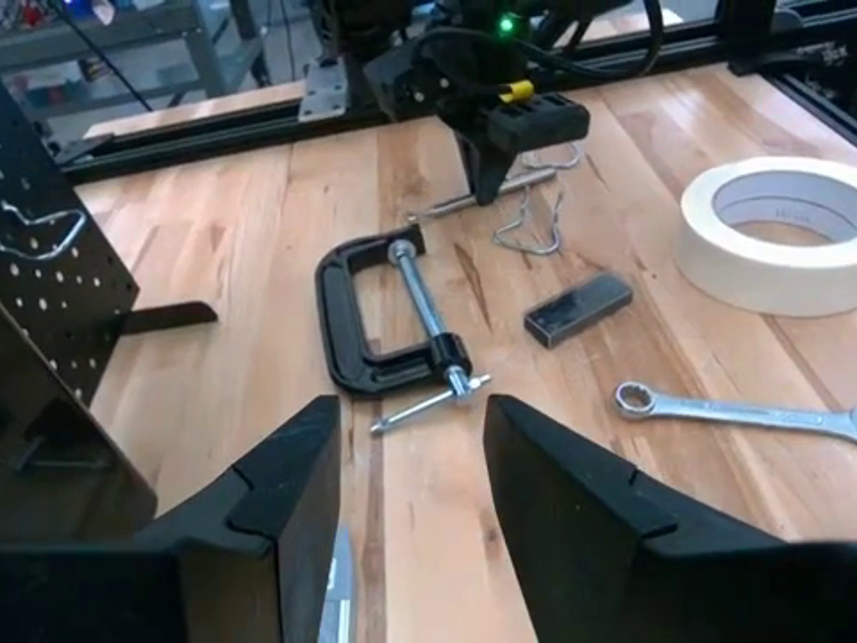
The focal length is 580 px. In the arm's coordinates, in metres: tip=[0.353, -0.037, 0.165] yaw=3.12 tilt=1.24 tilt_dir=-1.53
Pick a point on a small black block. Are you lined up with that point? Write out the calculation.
Small black block: at (577, 308)
Spot straight below the gripper: below the image
Gap right in the image ~ 0.091 m
Gap up in the image ~ 0.206 m
Image right, in the arm's axes = (cos(yaw), sin(yaw)) = (cos(3.12), sin(3.12)) = (-1.000, 0.022)
Image up, in the arm's axes = (-sin(yaw), cos(yaw)) = (-0.022, -1.000)
Move = gap right * image right + gap up * image up = 0.091 * (-1.000, 0.022) + 0.206 * (-0.022, -1.000) = (-0.096, -0.204) m
Target = tip + move = (0.353, -0.037) + (-0.096, -0.204) = (0.257, -0.241) m
Length of the move = sqrt((-0.096)**2 + (-0.204)**2) = 0.225 m
Lined up (within 0.02 m)? 0.225 >= 0.02, so no
